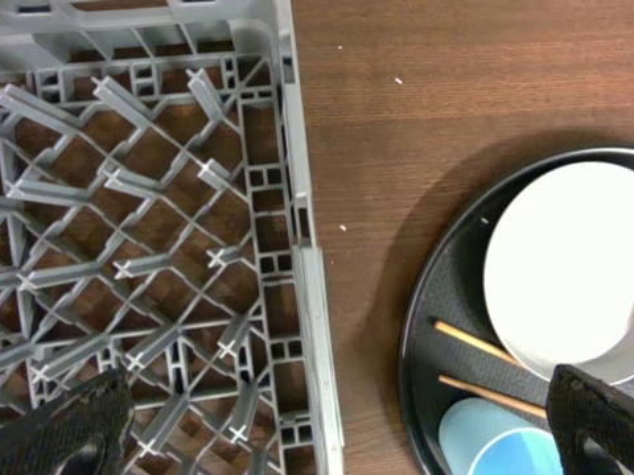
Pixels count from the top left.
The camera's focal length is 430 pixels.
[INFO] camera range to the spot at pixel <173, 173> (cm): 33.4
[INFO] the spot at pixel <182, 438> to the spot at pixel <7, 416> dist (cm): 12.9
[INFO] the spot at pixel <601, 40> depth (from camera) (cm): 36.1
